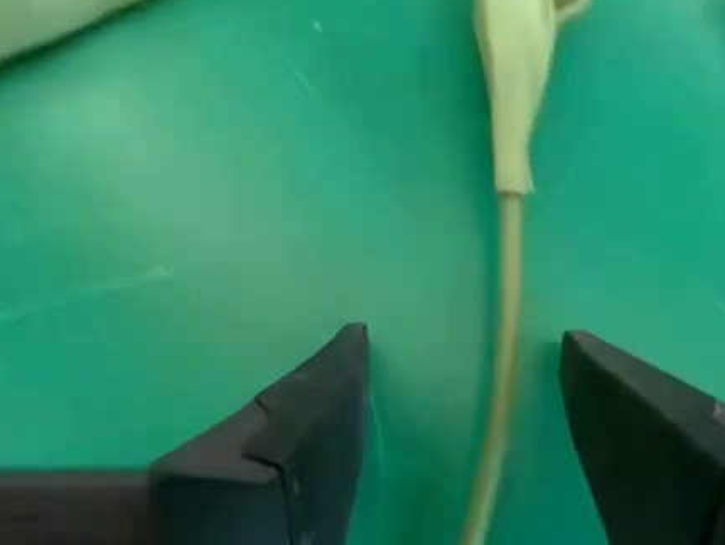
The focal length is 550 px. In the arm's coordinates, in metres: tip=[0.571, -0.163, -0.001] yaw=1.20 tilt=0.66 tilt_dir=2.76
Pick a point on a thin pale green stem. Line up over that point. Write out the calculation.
Thin pale green stem: at (508, 323)
Going straight down, the gripper lands at: (467, 356)
Gap right in the picture ≈ 0.008 m
Gap up in the picture ≈ 0.005 m
Picture right, in the arm's axes = (cos(yaw), sin(yaw)) = (cos(1.20), sin(1.20)) = (0.362, 0.932)
Picture up, in the arm's axes = (-sin(yaw), cos(yaw)) = (-0.932, 0.362)
Move = gap right · picture right + gap up · picture up = 0.008 · (0.362, 0.932) + 0.005 · (-0.932, 0.362) = (-0.002, 0.009) m
Target = tip + move = (0.571, -0.163) + (-0.002, 0.009) = (0.569, -0.154) m
Distance to move = √((-0.002)² + 0.009²) = 0.009 m
Already lined up (within 0.02 m)? 0.009 < 0.02, so yes
